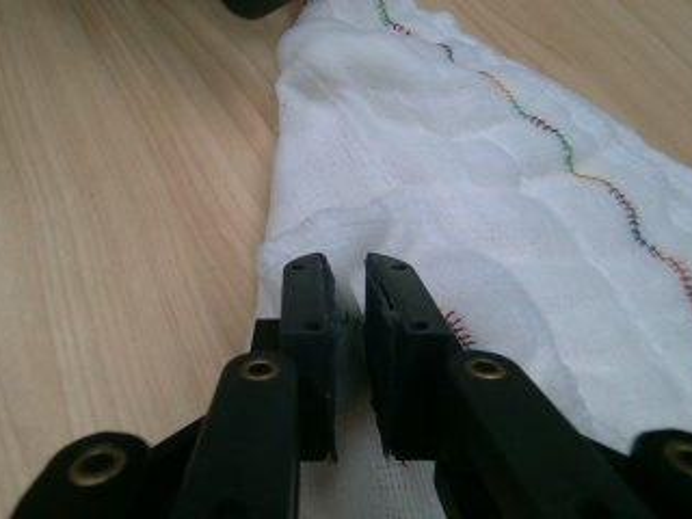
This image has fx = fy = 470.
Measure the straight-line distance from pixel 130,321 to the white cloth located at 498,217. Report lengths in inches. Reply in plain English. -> It comes to 4.4 inches.
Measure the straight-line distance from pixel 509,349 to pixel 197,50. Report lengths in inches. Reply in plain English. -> It comes to 6.0 inches.
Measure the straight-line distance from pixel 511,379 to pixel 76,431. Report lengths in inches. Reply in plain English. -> It comes to 4.1 inches.
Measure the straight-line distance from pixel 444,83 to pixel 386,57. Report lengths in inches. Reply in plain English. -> It comes to 0.9 inches.
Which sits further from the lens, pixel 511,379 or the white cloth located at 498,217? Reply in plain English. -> Looks like the white cloth located at 498,217.
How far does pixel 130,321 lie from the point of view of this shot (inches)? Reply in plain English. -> Around 5.0 inches.
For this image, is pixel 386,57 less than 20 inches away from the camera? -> Yes.
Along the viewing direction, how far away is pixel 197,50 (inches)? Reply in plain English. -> Its depth is about 7.0 inches.
